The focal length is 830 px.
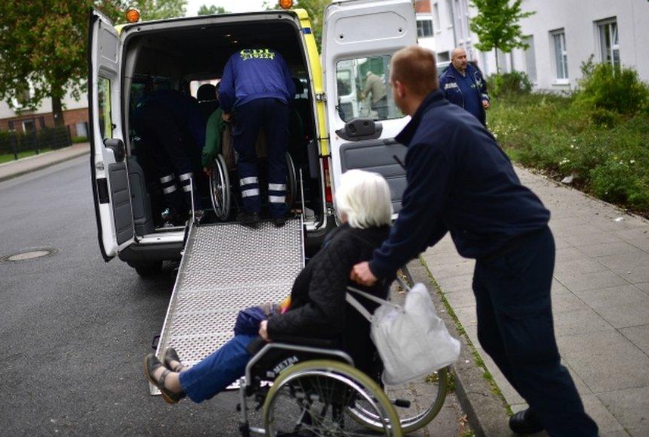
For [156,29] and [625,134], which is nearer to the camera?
[156,29]

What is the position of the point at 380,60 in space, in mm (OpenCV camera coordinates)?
(479, -1356, 7130)

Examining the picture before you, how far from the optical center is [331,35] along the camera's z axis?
22.9 feet

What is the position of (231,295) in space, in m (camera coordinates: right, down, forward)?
(-0.67, 0.56, 6.02)

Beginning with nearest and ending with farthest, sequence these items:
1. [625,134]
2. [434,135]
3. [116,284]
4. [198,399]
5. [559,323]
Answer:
1. [434,135]
2. [198,399]
3. [559,323]
4. [116,284]
5. [625,134]

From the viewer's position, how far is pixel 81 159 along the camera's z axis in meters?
32.4

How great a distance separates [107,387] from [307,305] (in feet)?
7.68

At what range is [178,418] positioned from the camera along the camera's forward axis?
485 cm

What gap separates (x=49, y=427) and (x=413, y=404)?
6.94 ft

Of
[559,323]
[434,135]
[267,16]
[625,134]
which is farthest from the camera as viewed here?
[625,134]

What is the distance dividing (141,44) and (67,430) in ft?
13.4

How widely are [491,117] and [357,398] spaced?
1829 centimetres

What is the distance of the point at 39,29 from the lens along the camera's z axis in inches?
1577

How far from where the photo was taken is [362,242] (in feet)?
12.0

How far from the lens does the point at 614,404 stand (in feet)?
13.3

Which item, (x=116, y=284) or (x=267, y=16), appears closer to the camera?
(x=267, y=16)

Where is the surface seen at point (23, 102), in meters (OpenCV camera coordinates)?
(-16.89, -6.53, 46.87)

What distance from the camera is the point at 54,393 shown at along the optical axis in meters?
5.43

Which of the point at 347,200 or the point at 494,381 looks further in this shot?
the point at 494,381

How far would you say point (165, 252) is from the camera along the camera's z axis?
7.10 meters

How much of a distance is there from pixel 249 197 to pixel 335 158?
0.84 m

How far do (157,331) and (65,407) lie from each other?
61.1 inches

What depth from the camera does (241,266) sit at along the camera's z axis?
255 inches
